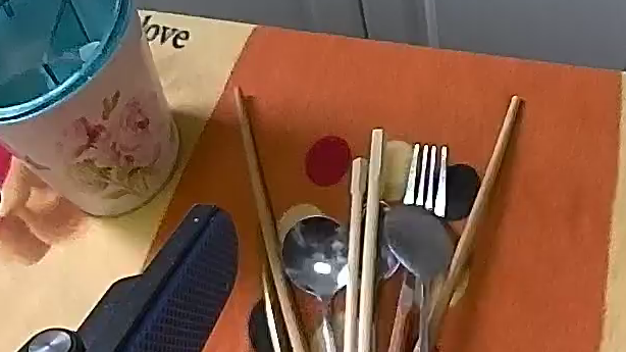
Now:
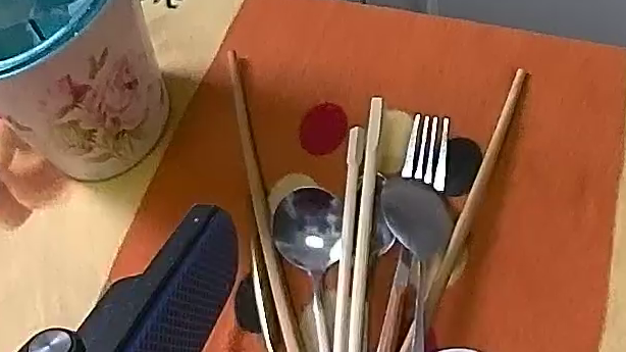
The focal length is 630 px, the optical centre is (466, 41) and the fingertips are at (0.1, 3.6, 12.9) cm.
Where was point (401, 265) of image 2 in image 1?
[405, 287]
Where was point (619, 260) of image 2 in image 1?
[615, 274]
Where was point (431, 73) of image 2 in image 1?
[430, 103]
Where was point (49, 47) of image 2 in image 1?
[64, 91]
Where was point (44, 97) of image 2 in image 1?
[60, 138]
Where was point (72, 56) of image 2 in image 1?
[87, 99]
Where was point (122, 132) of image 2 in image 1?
[136, 169]
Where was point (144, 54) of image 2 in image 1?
[154, 94]
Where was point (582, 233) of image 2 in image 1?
[578, 249]
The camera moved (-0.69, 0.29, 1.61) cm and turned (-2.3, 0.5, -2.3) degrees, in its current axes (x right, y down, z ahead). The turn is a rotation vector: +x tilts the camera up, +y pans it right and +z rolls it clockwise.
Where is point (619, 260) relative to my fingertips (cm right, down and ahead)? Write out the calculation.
Match in image 1: (615, 274)
Lens distortion: large, but it mostly cancels out here
With the camera's turn undone = (615, 274) rotated by (2.3, -0.5, 2.3) degrees = (598, 251)
Disparity in x = 598 - 619 = -21 px
Pixels from centre = 598 - 466 = 132 px
Depth = (focal length * move right - pixels from centre * move ahead) / disparity = (630 * (-0.69) - 132 * 1.61) / (-21) = (-434.7 - 212.52) / (-21) = -647.22 / (-21) = 30.8 cm
Right of the camera ≈ 8.0 cm
Down from the camera ≈ 11.5 cm
From the fingertips = (right, down, depth) - fingertips = (8.0, 11.5, 30.8) - (0.1, 3.6, 12.9) = (7.9, 7.9, 17.9) cm
Would the fingertips close on that exact spot? no
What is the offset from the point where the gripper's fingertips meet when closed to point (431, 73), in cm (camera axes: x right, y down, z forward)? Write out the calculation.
Match in image 1: (430, 103)
Lens distortion: small
With the camera's turn undone = (430, 103) rotated by (2.3, -0.5, 2.3) degrees = (423, 76)
Disparity in x = 423 - 431 = -8 px, too small to triangulate
Depth ≈ 38.2 cm
Right of the camera = (x - centre x) * depth / focal length = (431 - 466) * 38.2 / 630 = -2.1 cm
Down from the camera = (y - centre y) * depth / focal length = (73 - 41) * 38.2 / 630 = 1.9 cm
From the fingertips = (right, down, depth) - fingertips = (-2.1, 1.9, 38.2) - (0.1, 3.6, 12.9) = (-2.2, -1.7, 25.3) cm
Would the fingertips close on that exact spot? no
